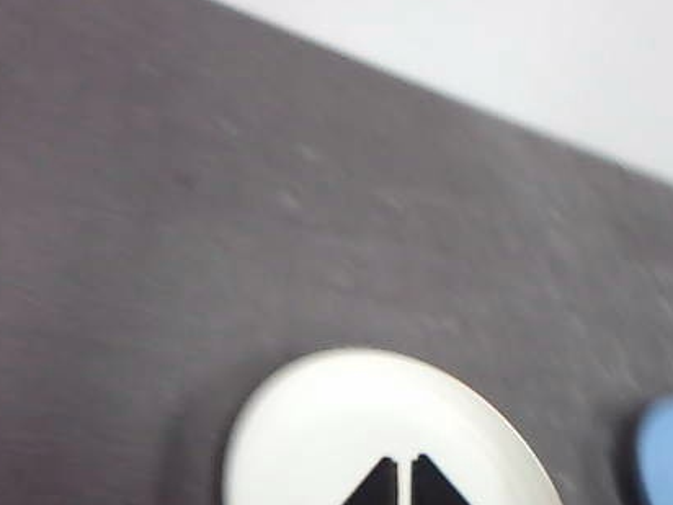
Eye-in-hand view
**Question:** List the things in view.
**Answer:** White plate, partial blue object, dark grey surface, white area, black gripper tips

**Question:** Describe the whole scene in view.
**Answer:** A blurry view looks down on a dark grey surface with a round white plate at the bottom, where the dark tips of a gripper are also visible. Part of a blue object shows at the right edge. A plain white area fills the upper right corner.

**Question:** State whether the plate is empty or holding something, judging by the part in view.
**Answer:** The visible part of the plate looks empty.

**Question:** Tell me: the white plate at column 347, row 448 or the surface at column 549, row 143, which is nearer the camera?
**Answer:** The white plate at column 347, row 448.

